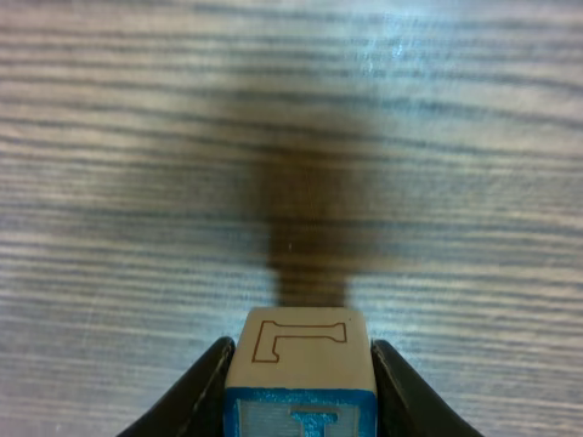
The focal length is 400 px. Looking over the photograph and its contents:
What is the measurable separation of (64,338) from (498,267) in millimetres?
141

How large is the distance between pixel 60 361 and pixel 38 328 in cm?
1.3

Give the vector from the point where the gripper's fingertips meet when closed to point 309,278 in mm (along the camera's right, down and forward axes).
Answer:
(3, -16, 27)

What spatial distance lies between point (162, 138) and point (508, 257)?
0.108 metres

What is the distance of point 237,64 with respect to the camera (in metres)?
0.109

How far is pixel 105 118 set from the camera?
0.115 meters

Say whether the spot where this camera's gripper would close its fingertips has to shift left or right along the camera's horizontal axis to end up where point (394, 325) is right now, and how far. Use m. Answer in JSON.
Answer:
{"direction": "right", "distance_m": 0.030}

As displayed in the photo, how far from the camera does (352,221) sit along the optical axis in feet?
0.382

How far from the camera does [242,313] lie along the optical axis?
126mm

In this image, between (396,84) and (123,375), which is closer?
(396,84)

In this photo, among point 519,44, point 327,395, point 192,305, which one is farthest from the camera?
point 192,305

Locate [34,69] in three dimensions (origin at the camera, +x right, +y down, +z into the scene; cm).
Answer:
(-7.3, -4.3, 11.3)

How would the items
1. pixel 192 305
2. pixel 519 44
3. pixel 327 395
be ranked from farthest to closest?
pixel 192 305, pixel 519 44, pixel 327 395

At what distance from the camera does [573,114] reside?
10.5cm

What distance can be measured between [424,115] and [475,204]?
3.0 centimetres

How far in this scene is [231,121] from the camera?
113 mm

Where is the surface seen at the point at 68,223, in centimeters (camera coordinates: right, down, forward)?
(-6.9, 0.2, 12.4)

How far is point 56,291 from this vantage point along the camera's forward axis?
0.129 meters

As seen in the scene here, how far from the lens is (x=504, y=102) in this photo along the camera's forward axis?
0.106 m

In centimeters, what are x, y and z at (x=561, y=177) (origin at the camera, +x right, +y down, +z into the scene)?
(7.7, -1.2, 10.9)

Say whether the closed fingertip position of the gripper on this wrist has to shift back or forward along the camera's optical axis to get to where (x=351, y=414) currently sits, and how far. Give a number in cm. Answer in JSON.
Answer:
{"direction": "back", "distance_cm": 2.1}

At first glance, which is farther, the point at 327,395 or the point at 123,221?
the point at 123,221

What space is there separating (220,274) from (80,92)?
0.219 ft

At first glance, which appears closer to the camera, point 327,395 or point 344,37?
point 327,395

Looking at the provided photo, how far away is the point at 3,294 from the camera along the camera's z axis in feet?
0.430

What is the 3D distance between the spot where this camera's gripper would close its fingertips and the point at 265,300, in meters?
0.033

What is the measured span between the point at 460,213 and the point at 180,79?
0.292ft
